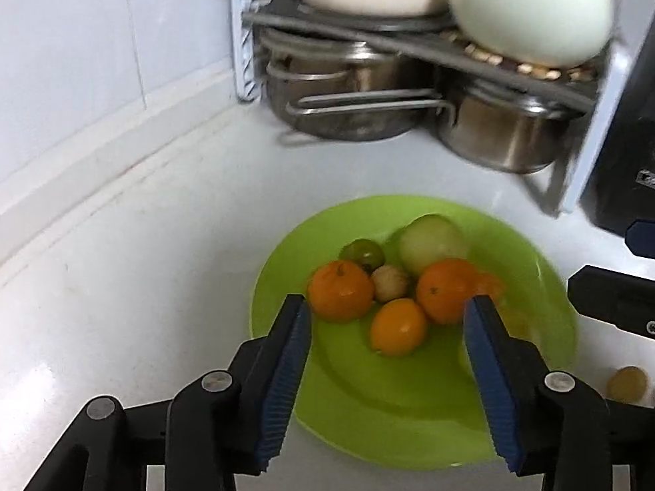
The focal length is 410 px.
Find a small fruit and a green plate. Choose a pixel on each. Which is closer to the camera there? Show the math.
Small fruit: pixel (338, 290), depth ≈ 24.8 cm
Green plate: pixel (412, 414), depth ≈ 21.4 cm
Compare the depths: 21.4 < 24.8
Closer: green plate
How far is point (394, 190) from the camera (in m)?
0.385
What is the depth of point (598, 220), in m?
0.366
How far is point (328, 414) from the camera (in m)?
0.202
